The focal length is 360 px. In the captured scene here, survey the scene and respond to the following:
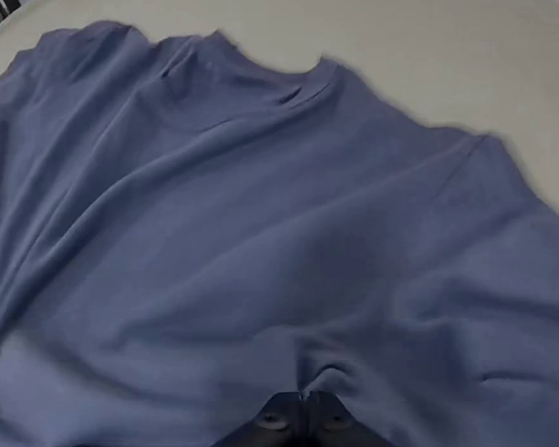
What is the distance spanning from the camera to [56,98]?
28.5 centimetres

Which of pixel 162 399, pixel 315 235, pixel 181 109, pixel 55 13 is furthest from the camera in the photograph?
pixel 55 13

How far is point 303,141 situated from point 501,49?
1.207ft

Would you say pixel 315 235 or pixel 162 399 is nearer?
pixel 162 399

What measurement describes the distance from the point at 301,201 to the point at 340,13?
307 millimetres

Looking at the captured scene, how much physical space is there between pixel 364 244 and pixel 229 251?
3.07 inches

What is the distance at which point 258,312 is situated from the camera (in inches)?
7.32

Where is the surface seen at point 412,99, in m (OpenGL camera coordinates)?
(0.121, 0.116, -0.311)

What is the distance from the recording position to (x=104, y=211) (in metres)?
0.217

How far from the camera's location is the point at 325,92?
283mm

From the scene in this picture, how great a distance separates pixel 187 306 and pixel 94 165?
0.127 meters

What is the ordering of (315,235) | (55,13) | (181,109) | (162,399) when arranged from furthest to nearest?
(55,13) > (181,109) > (315,235) > (162,399)

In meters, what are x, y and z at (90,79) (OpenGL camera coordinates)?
(-0.178, 0.135, -0.298)

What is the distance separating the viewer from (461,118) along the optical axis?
0.996ft

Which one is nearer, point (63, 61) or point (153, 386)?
point (153, 386)

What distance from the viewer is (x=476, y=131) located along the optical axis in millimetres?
291

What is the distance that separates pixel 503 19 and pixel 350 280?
588mm

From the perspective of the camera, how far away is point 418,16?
424 millimetres

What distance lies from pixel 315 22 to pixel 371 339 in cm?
35.6

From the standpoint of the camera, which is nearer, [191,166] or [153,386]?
[153,386]

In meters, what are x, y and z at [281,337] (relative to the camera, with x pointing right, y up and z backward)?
(0.001, -0.057, -0.178)

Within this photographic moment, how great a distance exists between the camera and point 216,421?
0.153 metres

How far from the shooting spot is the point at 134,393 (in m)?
0.160
